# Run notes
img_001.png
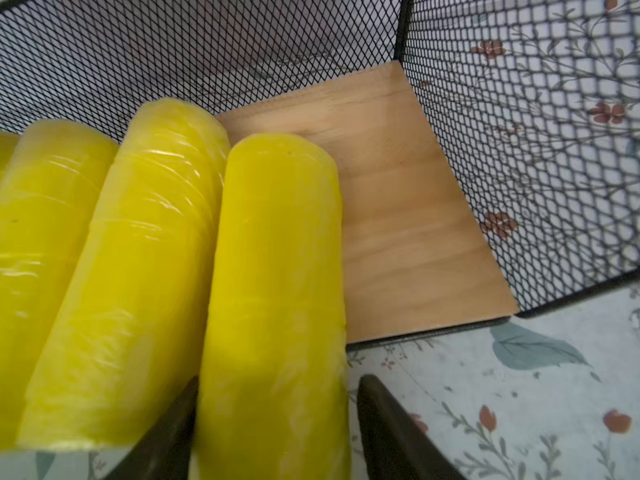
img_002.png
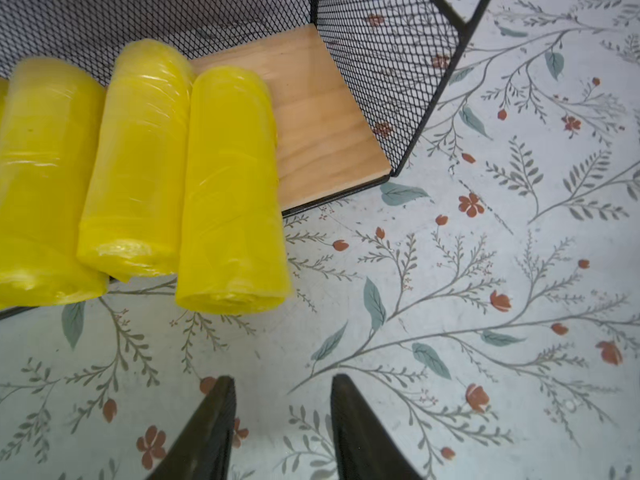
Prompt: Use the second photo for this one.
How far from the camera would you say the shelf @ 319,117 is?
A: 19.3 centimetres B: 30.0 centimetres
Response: A

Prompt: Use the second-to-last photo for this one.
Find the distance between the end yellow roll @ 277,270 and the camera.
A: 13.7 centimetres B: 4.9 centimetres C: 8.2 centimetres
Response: C

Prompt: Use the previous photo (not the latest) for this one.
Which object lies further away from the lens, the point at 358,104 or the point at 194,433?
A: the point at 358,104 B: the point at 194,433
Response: A

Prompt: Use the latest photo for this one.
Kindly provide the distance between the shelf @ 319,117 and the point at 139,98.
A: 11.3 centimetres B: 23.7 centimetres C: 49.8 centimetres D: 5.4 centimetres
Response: A

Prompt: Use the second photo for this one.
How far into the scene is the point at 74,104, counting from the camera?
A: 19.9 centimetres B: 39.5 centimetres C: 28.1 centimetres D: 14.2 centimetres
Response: D

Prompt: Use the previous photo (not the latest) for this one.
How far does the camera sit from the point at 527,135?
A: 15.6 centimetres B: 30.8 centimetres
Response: A

